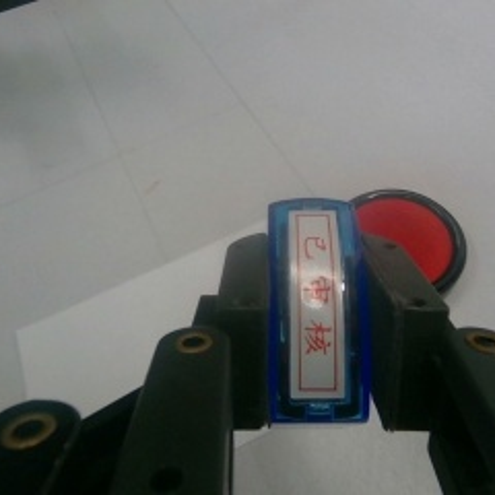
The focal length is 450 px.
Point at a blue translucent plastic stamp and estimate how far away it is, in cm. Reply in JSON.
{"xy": [318, 339], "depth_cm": 8.8}
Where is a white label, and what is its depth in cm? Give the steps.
Pixel: (312, 229)
Endpoints: (315, 210), (319, 398)
Size in pixels = sqrt((319 - 315)^2 + (398 - 210)^2) = 188 px
Actual size ≈ 4.0 cm
Distance = focal length * actual size / size in pixels = 450 * 4.0 / 188 = 9.6 cm
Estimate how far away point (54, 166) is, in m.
0.303
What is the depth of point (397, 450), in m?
0.184
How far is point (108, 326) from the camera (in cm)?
23.2
